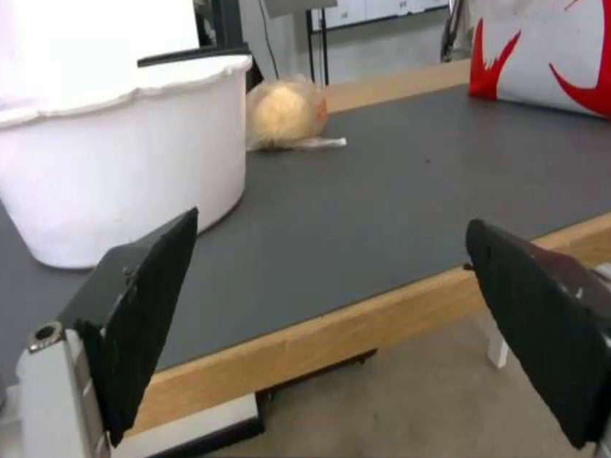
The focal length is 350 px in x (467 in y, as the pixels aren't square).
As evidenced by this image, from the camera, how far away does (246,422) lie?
43.24 inches

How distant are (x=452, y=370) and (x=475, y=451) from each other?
0.833 feet

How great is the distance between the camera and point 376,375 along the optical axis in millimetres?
1272

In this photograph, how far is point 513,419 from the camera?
1.100 meters

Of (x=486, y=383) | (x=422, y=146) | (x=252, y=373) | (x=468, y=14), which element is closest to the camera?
(x=252, y=373)

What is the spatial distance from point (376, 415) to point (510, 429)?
15.93 inches

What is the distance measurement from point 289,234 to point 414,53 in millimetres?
3485

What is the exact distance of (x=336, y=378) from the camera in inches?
50.13

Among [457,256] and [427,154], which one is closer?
[457,256]

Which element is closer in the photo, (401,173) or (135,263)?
(135,263)

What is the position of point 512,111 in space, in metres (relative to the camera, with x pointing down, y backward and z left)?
(-0.116, -0.463, -0.270)

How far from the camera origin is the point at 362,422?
1.130 meters

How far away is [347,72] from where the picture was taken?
3.210 metres

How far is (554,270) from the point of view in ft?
0.293

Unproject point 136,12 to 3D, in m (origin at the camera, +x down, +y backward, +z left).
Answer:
(-0.327, -0.708, 0.340)

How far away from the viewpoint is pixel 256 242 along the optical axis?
0.268m

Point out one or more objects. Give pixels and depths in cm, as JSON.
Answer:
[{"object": "bowl", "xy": [101, 172], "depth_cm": 22.3}]

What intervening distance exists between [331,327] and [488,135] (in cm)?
30.1
